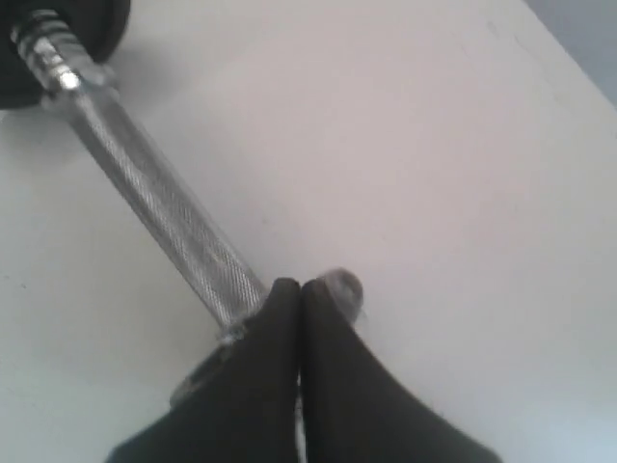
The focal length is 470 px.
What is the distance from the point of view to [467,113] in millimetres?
320

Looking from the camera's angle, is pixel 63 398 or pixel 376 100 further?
pixel 376 100

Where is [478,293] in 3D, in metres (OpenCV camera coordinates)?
(0.102, 0.050, 0.285)

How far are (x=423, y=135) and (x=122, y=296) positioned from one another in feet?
0.667

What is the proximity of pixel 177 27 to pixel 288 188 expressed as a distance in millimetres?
121

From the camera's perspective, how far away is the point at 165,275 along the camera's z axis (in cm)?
25.0

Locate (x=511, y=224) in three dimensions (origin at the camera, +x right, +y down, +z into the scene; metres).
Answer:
(0.130, 0.009, 0.304)

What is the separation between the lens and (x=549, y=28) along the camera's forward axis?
0.366 m

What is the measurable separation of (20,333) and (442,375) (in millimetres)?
218

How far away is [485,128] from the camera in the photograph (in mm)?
320

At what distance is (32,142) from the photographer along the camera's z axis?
25.6cm

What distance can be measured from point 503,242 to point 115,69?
0.255 metres

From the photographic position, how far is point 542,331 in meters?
0.288

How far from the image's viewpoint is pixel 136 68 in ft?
0.915

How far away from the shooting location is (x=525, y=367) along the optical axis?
279 mm

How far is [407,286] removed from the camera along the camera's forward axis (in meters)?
0.277

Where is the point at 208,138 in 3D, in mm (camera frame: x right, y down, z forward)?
(-57, -42, 276)

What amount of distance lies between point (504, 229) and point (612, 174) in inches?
3.94

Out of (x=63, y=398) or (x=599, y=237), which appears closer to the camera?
(x=63, y=398)

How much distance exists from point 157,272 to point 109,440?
8.1cm
